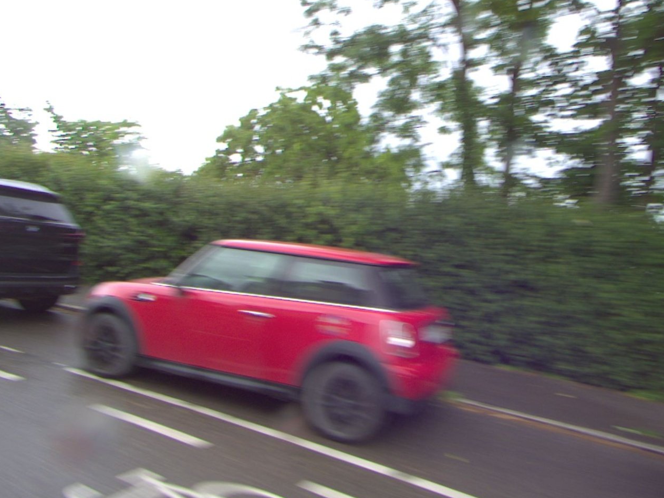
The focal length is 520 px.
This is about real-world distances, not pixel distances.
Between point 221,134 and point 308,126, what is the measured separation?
11.4ft

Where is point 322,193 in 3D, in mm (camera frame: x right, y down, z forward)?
(-132, -926, 8989)

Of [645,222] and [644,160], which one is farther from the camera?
[644,160]

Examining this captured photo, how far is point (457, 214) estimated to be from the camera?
24.7 feet

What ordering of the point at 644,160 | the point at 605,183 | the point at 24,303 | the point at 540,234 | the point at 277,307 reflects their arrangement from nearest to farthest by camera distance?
the point at 277,307
the point at 540,234
the point at 605,183
the point at 24,303
the point at 644,160

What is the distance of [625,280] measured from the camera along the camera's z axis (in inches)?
239

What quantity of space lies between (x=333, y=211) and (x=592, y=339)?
4.23 m

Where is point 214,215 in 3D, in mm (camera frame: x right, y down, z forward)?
(-2047, -567, 9544)

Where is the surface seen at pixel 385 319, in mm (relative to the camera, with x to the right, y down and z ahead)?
(413, 516, 3940)

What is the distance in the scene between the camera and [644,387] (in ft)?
20.1

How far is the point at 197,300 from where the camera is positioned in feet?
15.2

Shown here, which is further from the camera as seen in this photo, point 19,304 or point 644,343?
point 19,304

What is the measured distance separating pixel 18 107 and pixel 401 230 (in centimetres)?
1497

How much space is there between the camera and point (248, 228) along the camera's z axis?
9226mm

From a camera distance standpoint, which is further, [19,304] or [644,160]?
[644,160]

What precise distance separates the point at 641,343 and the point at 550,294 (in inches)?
48.3

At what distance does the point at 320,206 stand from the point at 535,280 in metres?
3.50

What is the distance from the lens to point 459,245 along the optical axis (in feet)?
24.2

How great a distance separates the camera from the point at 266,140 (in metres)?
20.0

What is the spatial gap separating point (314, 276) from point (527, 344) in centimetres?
395

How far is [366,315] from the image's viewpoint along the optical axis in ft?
13.1

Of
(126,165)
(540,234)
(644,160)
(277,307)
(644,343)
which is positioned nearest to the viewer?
(277,307)

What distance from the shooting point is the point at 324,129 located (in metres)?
21.3
